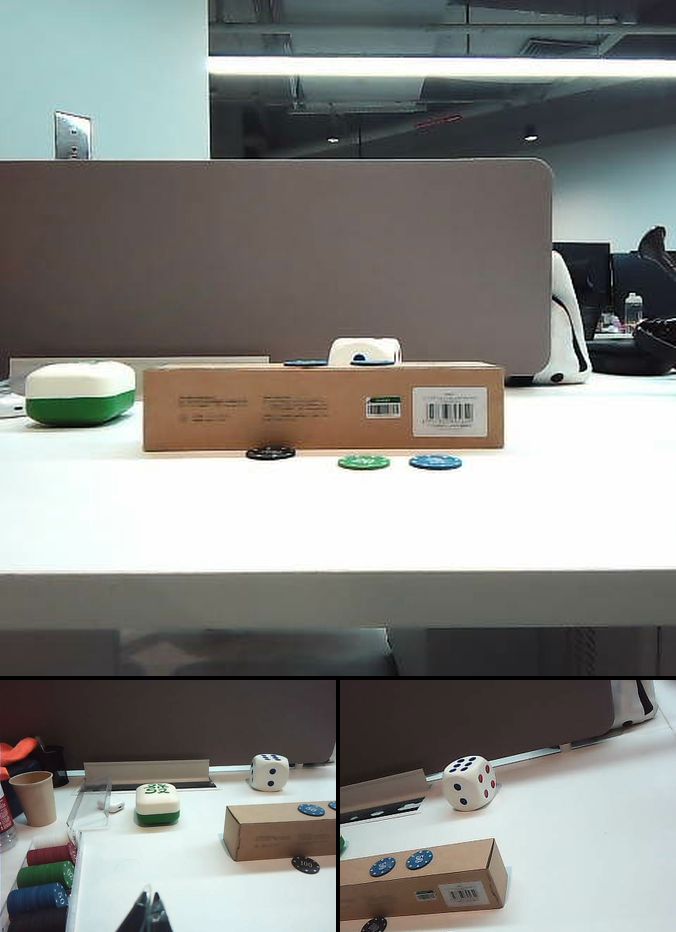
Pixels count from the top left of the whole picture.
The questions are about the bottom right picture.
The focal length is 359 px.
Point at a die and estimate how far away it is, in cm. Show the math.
Pixel: (470, 783)
Edges: (443, 788), (496, 778)
Apparent size = sqrt((496 - 443)^2 + (788 - 778)^2) = 54 px
Physical size ≈ 10.7 cm
Distance = focal length * physical size / apparent size = 359 * 10.7 / 54 = 71.1 cm
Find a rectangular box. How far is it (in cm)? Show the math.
Pixel: (401, 882)
Edges: (401, 851), (407, 915)
Apparent size = sqrt((407 - 401)^2 + (915 - 851)^2) = 64 px
Physical size ≈ 9.1 cm
Distance = focal length * physical size / apparent size = 359 * 9.1 / 64 = 51.0 cm
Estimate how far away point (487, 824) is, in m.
0.642
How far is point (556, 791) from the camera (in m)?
0.658
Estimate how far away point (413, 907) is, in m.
0.498
